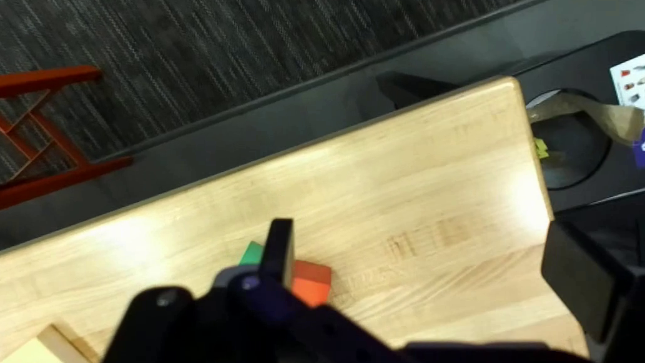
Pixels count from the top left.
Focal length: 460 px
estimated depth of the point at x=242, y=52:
134.7 cm
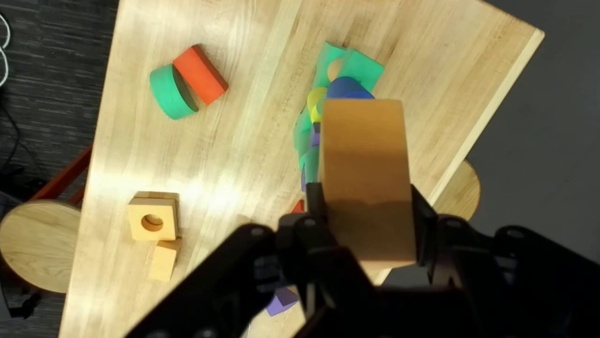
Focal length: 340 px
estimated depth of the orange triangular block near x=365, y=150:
16.0 cm
